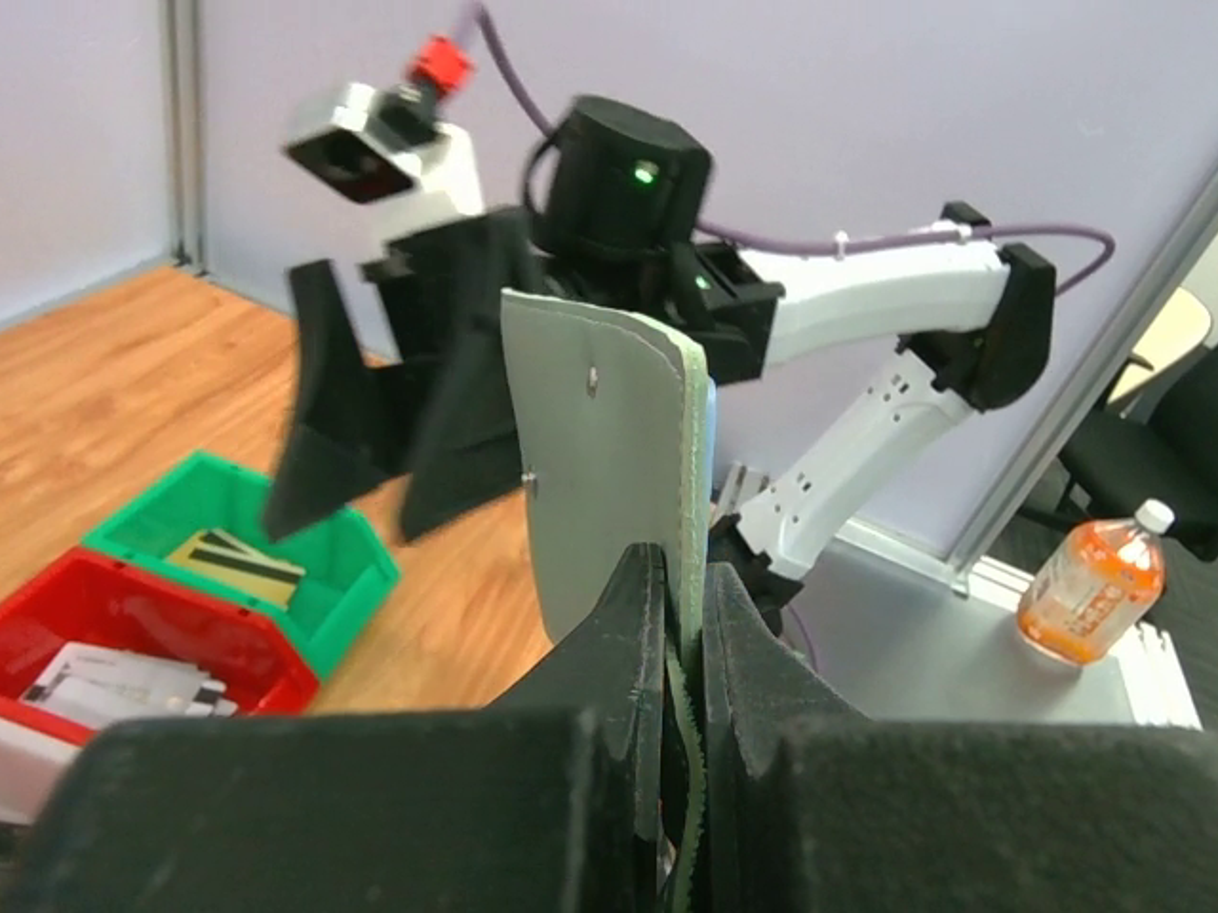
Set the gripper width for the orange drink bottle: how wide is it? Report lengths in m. I'd say 0.10m.
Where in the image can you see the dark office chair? [1205, 457]
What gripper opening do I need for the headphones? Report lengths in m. I don't see the headphones anywhere in the frame.
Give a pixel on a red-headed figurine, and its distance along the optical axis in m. I can't answer that: there isn't a red-headed figurine in the photo.
